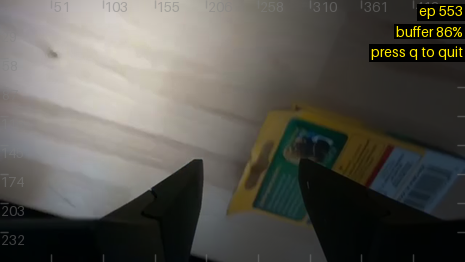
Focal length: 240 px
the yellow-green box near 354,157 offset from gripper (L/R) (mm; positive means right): +56
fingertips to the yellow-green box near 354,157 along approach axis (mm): 18
